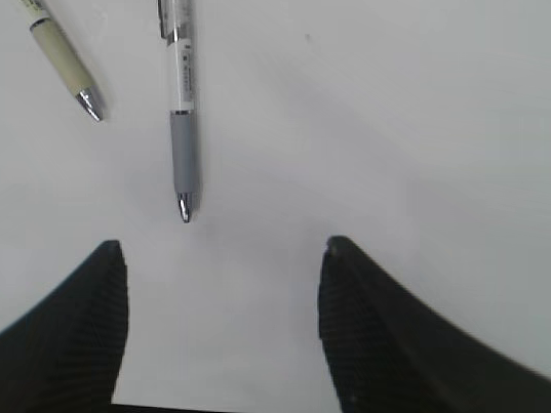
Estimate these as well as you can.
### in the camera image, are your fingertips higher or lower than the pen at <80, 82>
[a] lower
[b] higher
a

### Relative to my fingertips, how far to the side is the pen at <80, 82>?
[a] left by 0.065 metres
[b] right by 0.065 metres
a

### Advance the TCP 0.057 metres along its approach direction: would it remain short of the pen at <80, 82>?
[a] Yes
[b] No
a

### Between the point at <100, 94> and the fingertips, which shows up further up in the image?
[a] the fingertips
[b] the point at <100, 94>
b

